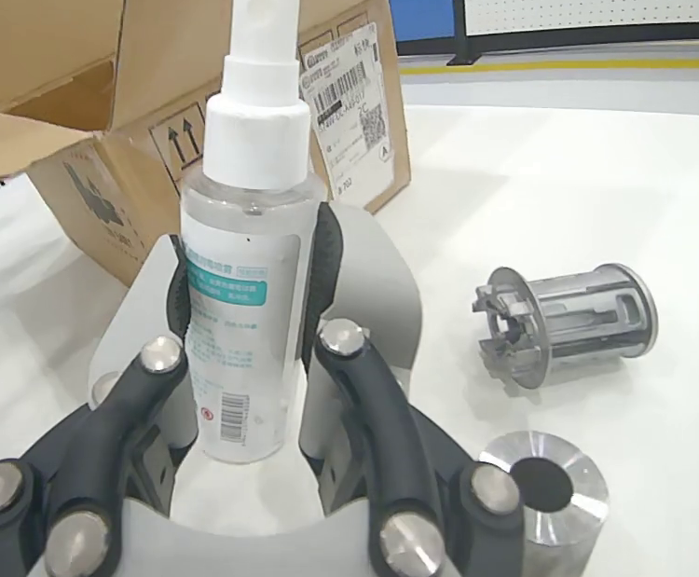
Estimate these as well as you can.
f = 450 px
Input: what depth is the spot at pixel (x=72, y=344) at
Give it in cm.
Output: 34cm
Input: Tell me how far into the scene the spot at pixel (x=550, y=302) sits, measured from the camera. Give it in cm.
Output: 23cm
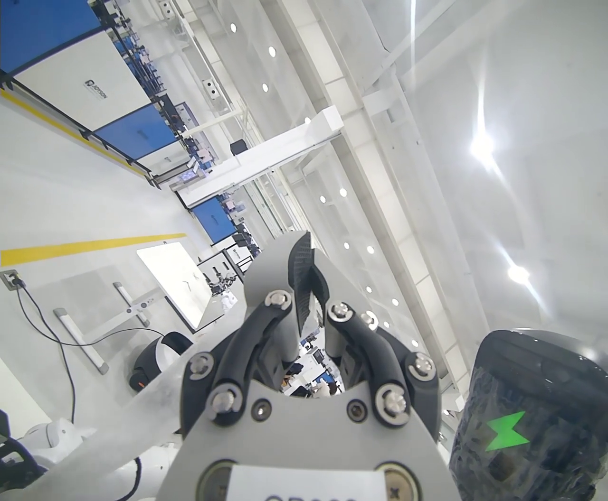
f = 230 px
Input: what depth is the spot at pixel (x=82, y=110) at
Give it in cm.
Output: 252cm
Input: Tell me how far into the scene the spot at pixel (x=330, y=10) sits, measured from the camera. Give it in cm.
Output: 679cm
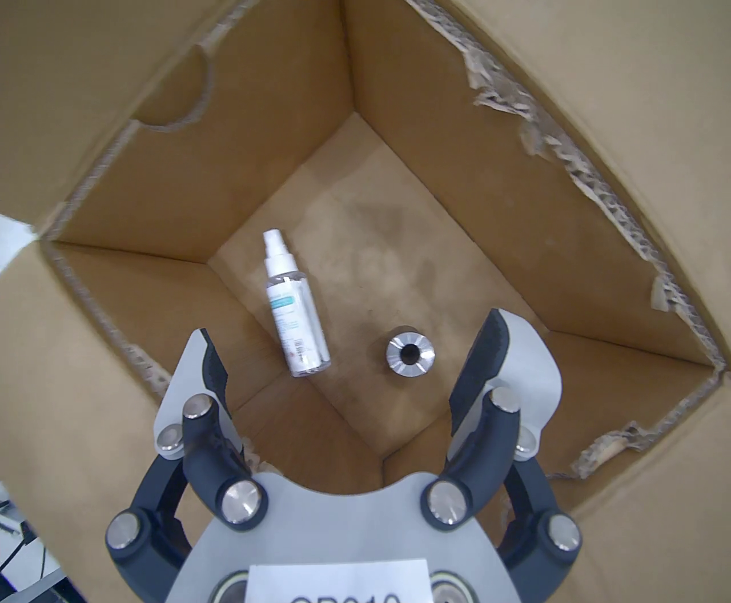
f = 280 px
Input: what depth is the spot at pixel (x=248, y=88) at
Give it in cm.
Output: 17cm
Input: Tell me how far into the scene the spot at pixel (x=619, y=353) sits, measured from the camera. Give it in cm.
Output: 18cm
